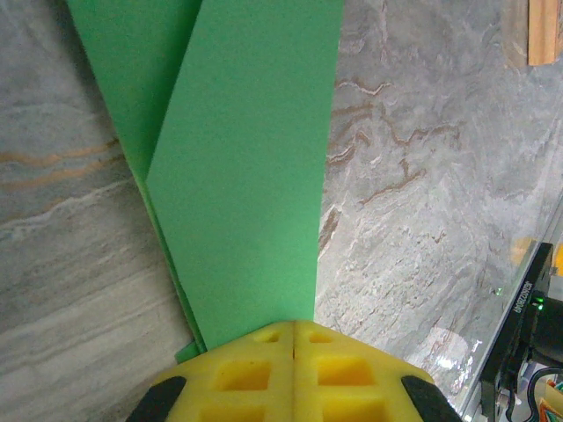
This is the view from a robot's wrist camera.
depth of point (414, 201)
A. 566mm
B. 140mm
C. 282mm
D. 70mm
B
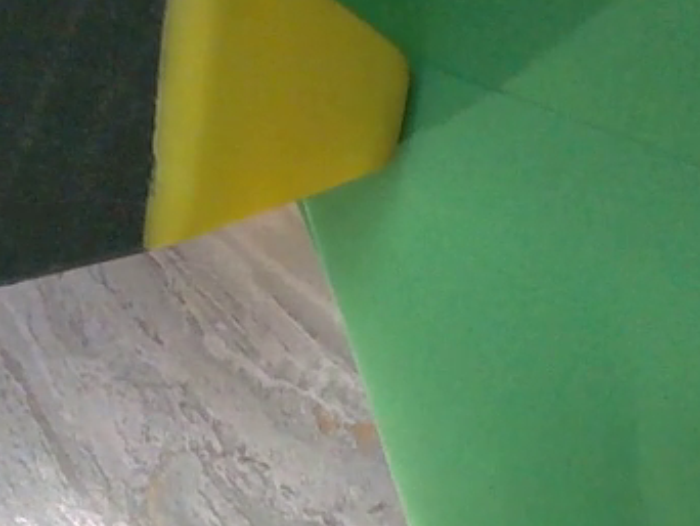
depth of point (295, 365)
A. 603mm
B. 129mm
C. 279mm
B
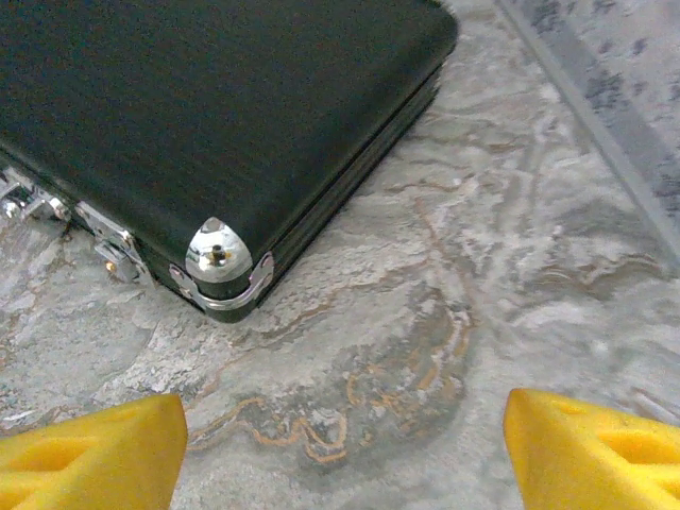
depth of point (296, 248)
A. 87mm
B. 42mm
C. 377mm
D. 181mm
D
